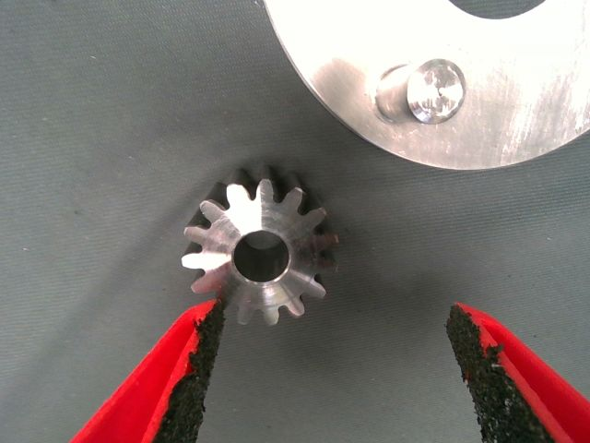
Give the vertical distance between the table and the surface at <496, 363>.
Its height is 0.051 meters.
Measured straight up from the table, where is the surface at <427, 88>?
Its height is 0.029 meters.
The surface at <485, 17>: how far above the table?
Its height is 0.000 meters.
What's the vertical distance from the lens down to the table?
The camera is at 0.109 meters.
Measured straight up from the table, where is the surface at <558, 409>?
It's 0.063 meters up.
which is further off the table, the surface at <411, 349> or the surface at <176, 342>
It's the surface at <176, 342>.
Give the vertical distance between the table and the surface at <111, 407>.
Its height is 0.057 meters.
